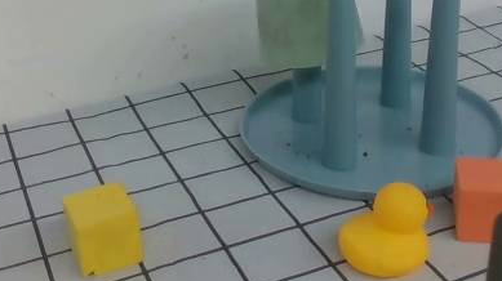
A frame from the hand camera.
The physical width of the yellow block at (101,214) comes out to 1.4 inches.
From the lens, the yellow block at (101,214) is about 16.7 inches away.
